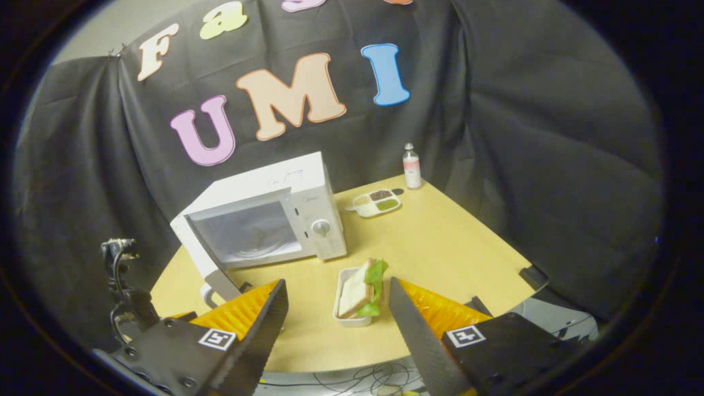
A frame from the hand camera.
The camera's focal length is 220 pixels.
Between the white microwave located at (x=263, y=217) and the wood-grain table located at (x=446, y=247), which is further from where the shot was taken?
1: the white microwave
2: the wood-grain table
1
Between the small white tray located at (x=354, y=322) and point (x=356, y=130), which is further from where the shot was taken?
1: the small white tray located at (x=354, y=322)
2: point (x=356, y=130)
2
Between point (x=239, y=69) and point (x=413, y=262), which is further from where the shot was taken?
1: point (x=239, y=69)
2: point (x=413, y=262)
1
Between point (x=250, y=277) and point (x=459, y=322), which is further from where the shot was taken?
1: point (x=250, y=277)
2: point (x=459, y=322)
1
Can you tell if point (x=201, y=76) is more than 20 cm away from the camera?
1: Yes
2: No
1
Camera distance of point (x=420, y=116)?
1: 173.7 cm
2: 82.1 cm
2
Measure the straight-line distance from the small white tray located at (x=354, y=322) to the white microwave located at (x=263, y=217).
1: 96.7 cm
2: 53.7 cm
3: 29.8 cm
2
